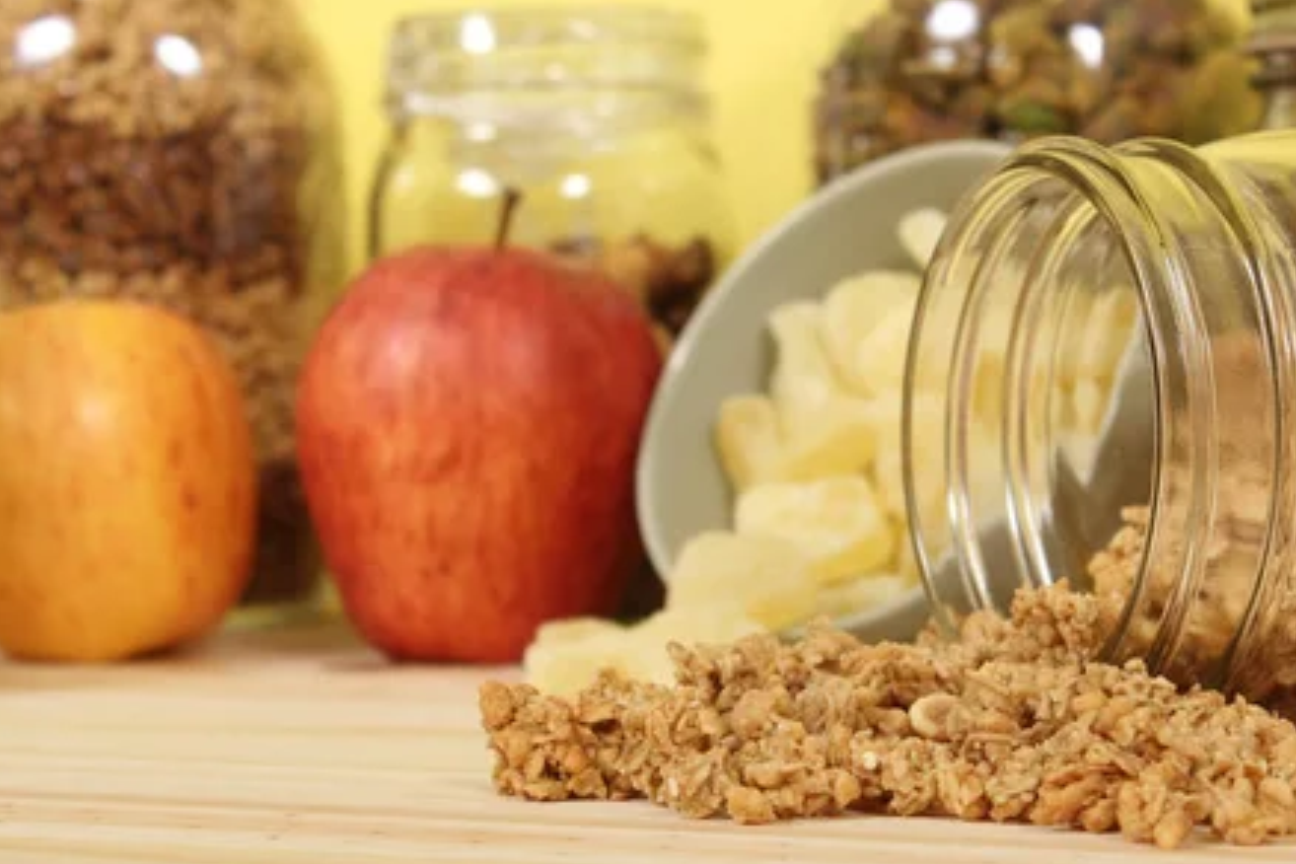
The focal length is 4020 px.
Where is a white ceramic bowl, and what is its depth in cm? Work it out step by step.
Pixel: (744, 344)
Endpoints: (655, 563), (915, 149)
Apparent size = sqrt((915 - 655)**2 + (563 - 149)**2) = 489 px
Physical size ~ 10.5 cm
Depth = focal length * physical size / apparent size = 4020 * 10.5 / 489 = 86.3 cm
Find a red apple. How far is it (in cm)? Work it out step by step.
Pixel: (474, 448)
Endpoints: (445, 658), (501, 241)
Apparent size = sqrt((501 - 445)**2 + (658 - 241)**2) = 421 px
Physical size ~ 8.9 cm
Depth = focal length * physical size / apparent size = 4020 * 8.9 / 421 = 85.0 cm
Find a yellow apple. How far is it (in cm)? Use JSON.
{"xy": [81, 477], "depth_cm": 85.6}
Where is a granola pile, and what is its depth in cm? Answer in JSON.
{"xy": [933, 738], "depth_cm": 67.5}
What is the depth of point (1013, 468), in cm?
76.3
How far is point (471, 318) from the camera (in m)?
0.85
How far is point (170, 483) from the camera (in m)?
0.87
